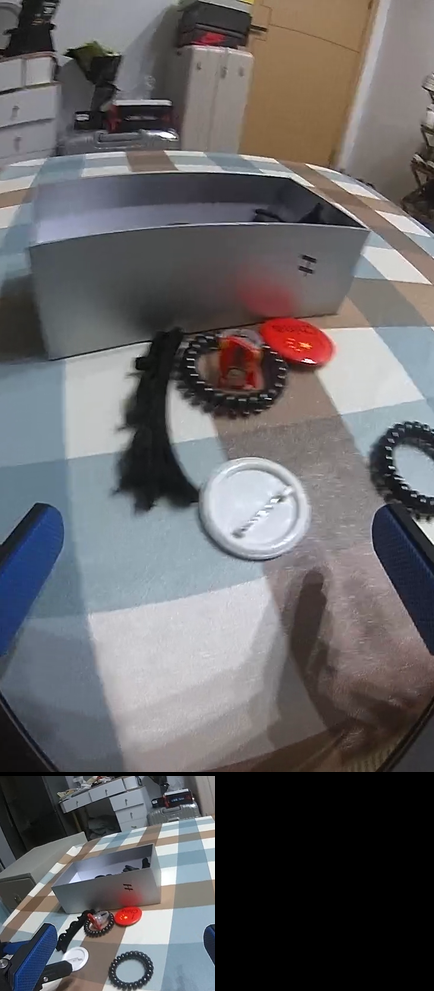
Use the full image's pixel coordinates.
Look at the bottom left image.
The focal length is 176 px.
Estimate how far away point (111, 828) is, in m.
2.046
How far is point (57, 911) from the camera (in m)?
0.335
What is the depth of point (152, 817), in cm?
147.6
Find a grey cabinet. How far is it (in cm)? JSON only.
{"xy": [24, 882], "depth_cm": 53.0}
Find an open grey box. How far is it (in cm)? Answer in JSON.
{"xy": [109, 888], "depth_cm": 26.6}
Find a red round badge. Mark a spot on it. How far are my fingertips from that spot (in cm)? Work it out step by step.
Where the fingertips would meet: at (132, 922), depth: about 12.9 cm
Red round badge: at (128, 915), depth: about 25.5 cm
Forward = object depth - fingertip depth = 25.5 - 12.9 = 12.6 cm
Right of the fingertips: about -0.6 cm
Down from the fingertips: about 2.4 cm
Distance = sqrt(forward^2 + right^2 + down^2) = sqrt(12.6^2 + (-0.6)^2 + 2.4^2) = 12.8 cm
